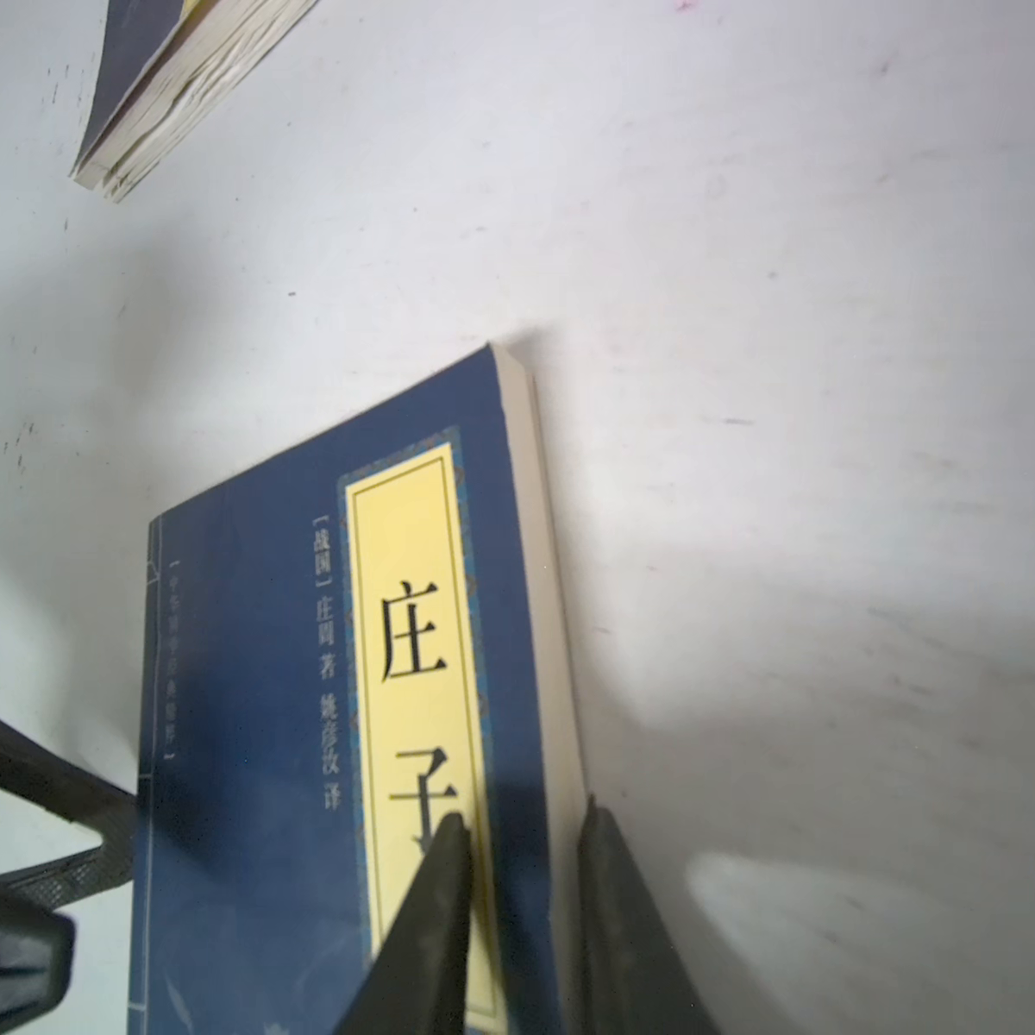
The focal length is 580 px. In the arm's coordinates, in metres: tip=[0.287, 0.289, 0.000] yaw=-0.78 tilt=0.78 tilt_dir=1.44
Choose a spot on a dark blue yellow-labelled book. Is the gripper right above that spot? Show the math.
Dark blue yellow-labelled book: at (359, 702)
Where the gripper would land: (513, 846)
Gap right in the image ≈ -0.027 m
Gap up in the image ≈ 0.020 m
Image right, in the arm's axes = (cos(yaw), sin(yaw)) = (cos(-0.78), sin(-0.78)) = (0.711, -0.703)
Image up, in the arm's axes = (-sin(yaw), cos(yaw)) = (0.703, 0.711)
Move = gap right × image right + gap up × image up = -0.027 × (0.711, -0.703) + 0.020 × (0.703, 0.711) = (-0.005, 0.033) m
New position = tip + move = (0.287, 0.289) + (-0.005, 0.033) = (0.282, 0.322) m
Length of the move = √((-0.005)² + 0.033²) = 0.033 m
Lined up (within 0.02 m)? 0.033 ≥ 0.02, so no
